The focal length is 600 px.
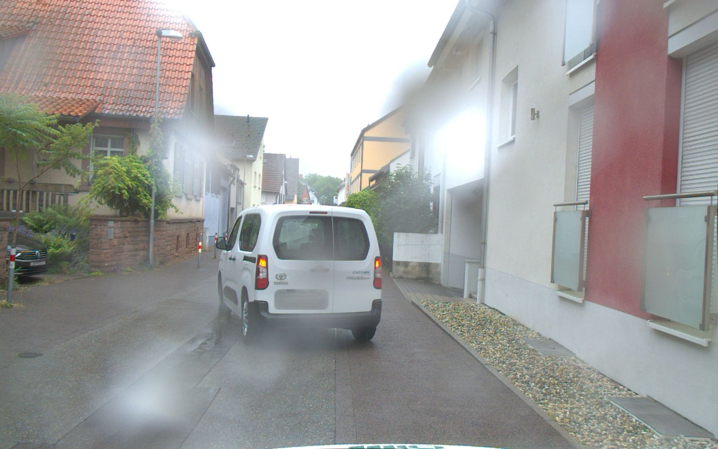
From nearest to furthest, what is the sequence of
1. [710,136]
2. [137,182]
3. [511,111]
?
1. [710,136]
2. [511,111]
3. [137,182]

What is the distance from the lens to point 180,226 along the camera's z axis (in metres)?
20.6

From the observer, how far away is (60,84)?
1842 cm

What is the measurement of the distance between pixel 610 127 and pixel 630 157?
645mm

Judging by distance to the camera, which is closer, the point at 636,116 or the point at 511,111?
the point at 636,116

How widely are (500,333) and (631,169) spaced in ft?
11.3

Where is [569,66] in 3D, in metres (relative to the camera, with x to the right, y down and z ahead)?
(2.84, -2.05, 8.39)

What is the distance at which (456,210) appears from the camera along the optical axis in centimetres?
1840

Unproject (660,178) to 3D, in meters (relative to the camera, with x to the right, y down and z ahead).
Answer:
(2.83, -0.39, 5.77)

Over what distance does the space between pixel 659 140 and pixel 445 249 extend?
12.8m

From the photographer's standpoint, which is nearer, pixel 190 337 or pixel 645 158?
pixel 645 158

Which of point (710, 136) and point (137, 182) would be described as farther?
point (137, 182)

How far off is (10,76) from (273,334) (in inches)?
615

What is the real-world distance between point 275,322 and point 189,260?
1542 cm

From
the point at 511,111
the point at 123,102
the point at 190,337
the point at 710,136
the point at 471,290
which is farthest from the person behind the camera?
the point at 123,102

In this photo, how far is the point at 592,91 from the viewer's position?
7.62 meters

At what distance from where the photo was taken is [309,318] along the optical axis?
7.37 metres

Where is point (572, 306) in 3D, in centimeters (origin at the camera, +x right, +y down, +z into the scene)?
(272, 106, 791)

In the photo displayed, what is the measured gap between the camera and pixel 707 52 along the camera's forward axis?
541 centimetres

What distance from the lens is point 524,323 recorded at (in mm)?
9852

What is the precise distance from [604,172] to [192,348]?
5360mm

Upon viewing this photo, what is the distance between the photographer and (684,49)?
218 inches

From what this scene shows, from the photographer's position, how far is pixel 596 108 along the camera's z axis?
7937mm
